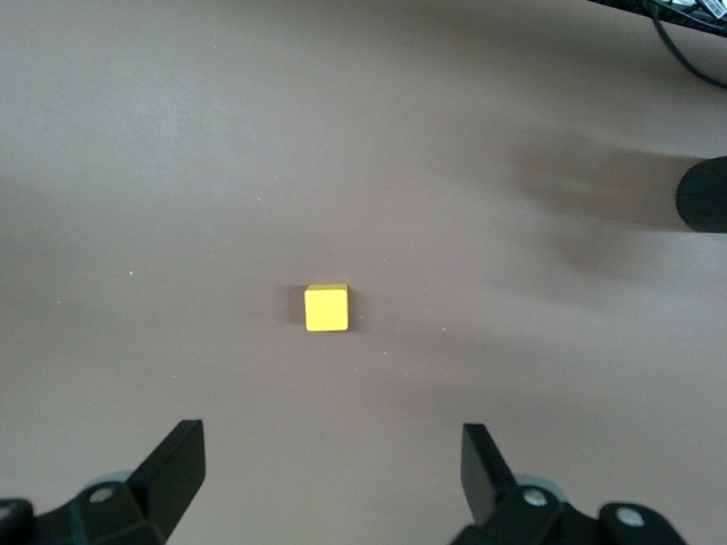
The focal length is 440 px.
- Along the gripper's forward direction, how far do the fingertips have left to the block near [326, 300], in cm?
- 36.0 centimetres or so.
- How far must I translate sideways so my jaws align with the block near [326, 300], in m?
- Roughly 0.033 metres to the left for the block near [326, 300].
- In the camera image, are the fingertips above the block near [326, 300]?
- No.
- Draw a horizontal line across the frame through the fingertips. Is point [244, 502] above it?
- No.
